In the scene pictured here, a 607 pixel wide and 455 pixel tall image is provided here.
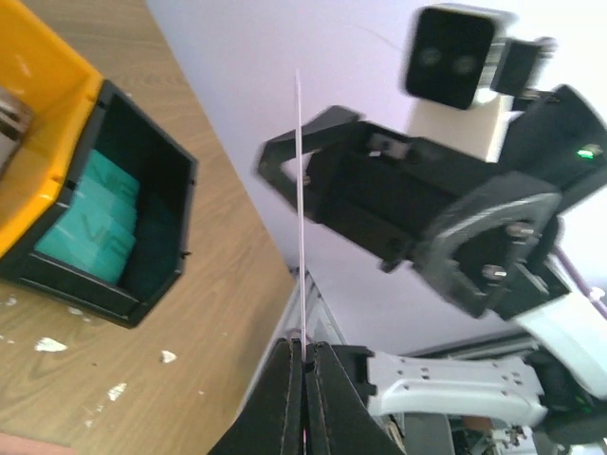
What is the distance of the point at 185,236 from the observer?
34.8cm

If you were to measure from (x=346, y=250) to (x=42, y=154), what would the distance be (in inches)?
21.53

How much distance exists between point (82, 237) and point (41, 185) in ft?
0.291

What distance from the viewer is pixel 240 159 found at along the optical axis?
2.237ft

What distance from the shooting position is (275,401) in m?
0.064

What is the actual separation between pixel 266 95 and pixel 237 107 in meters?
0.057

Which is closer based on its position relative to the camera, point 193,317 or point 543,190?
point 543,190

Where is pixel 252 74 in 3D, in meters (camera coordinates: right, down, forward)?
(-0.082, -0.260, 0.613)

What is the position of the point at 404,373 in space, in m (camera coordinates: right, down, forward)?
(0.121, 0.167, 0.438)

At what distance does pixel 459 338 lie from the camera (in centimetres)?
76.0

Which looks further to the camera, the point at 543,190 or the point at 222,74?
the point at 222,74

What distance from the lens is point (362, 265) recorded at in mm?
737

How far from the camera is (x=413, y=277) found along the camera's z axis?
2.366 feet

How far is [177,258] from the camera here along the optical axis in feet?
1.084

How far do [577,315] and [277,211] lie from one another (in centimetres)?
50.0

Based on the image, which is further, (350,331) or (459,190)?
(350,331)

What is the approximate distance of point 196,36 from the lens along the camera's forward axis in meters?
0.605
